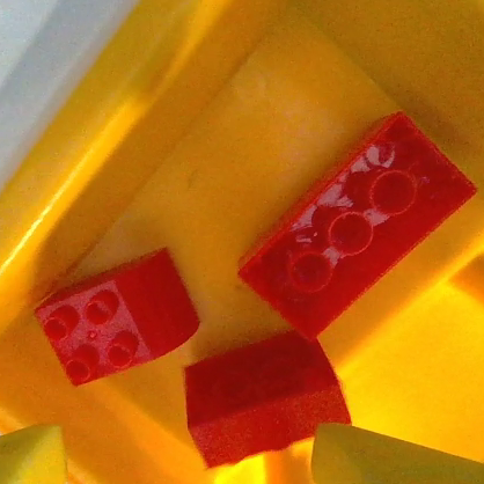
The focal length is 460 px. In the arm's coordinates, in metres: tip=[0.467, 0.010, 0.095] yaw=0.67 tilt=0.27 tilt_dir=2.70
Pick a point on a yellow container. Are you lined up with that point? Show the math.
Yellow container: at (219, 102)
Where the gripper would land: (212, 325)
Error right in the picture: about 0.003 m
Error up in the picture: about 0.078 m
Picture right, in the arm's axes = (cos(yaw), sin(yaw)) = (cos(0.67), sin(0.67)) = (0.784, 0.621)
Picture up, in the arm's axes = (-sin(yaw), cos(yaw)) = (-0.621, 0.784)
Move = error right * picture right + error up * picture up = 0.003 * (0.784, 0.621) + 0.078 * (-0.621, 0.784) = (-0.046, 0.063) m
Target = tip + move = (0.467, 0.010) + (-0.046, 0.063) = (0.421, 0.073) m
Distance to move = sqrt((-0.046)^2 + 0.063^2) = 0.078 m
Lined up (within 0.02 m)? 0.078 >= 0.02, so no
